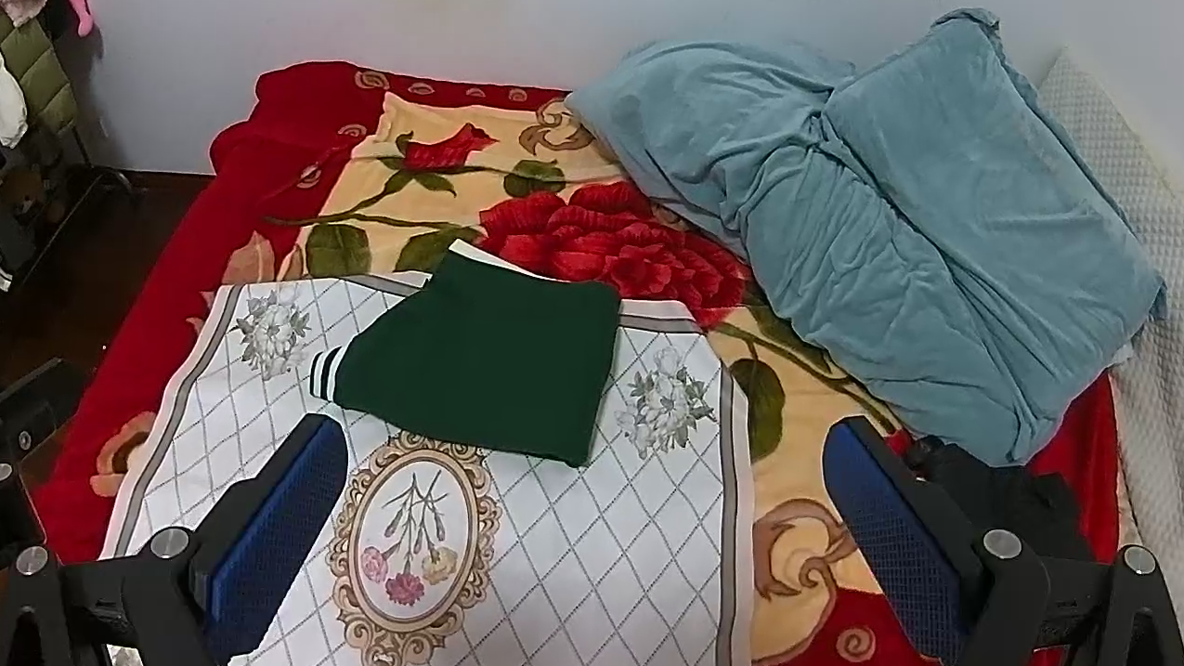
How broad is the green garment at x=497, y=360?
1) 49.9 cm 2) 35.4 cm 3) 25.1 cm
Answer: 2
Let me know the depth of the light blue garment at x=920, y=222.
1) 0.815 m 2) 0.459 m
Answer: 1
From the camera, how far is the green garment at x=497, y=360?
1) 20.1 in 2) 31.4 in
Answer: 2
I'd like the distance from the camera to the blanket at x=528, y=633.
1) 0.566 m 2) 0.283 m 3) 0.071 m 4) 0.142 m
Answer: 1
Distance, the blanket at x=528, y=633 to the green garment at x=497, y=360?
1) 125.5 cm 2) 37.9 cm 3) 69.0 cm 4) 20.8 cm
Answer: 2
